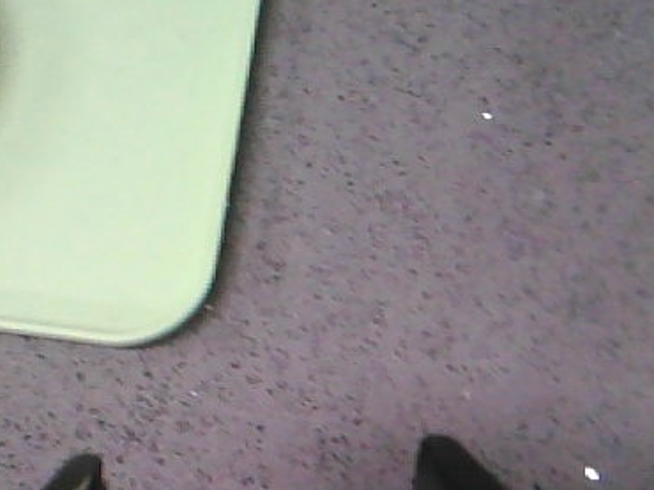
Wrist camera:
Query: Camera-to-point at 62,167 range?
Result: 346 mm.
Query: Tell me how far into the scene the point at 207,6 sits, measured from the camera.
Result: Roughly 388 mm from the viewpoint.
Query: Report the depth value at the point at 159,119.
Result: 359 mm, roughly.
Query: Estimate the distance from the camera to the point at 46,122.
Result: 356 mm.
